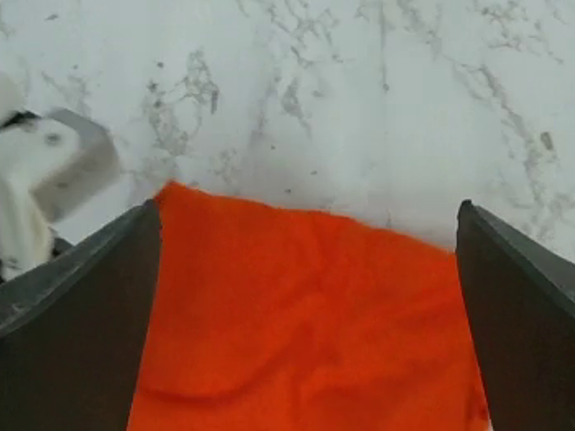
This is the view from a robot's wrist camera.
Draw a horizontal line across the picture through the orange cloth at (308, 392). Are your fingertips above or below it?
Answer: above
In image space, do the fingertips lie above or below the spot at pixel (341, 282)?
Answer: above
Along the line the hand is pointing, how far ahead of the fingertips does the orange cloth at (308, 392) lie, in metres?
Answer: around 0.050 m
